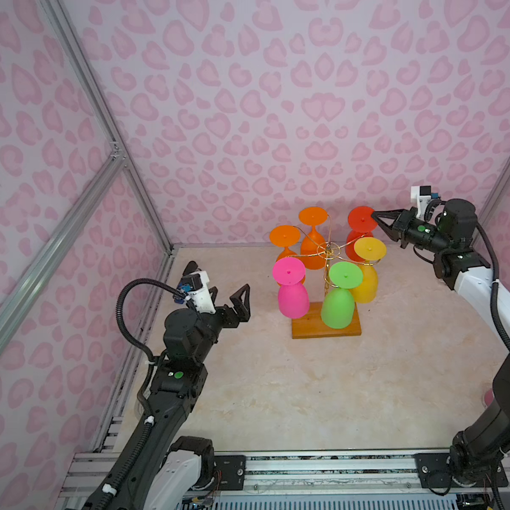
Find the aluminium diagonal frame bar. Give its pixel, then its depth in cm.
(114, 164), 88.8 cm
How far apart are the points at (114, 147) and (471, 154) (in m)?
1.065
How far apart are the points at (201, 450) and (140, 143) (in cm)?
85.4
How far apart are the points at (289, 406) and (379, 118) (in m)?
0.841
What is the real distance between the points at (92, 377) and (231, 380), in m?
0.365
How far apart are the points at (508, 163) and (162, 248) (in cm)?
124.0
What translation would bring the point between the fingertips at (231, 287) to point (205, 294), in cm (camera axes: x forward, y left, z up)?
-10.6, 2.9, -1.1
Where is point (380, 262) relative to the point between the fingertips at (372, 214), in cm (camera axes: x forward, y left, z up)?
-5.1, -0.6, -11.9
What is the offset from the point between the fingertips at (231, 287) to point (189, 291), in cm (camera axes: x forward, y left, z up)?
-13.1, 5.4, -0.2
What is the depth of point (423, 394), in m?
0.872
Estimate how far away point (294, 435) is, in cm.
80.6
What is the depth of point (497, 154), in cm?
98.5
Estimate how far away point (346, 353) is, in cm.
95.7
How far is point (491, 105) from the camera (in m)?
0.876
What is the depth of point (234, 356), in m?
0.944
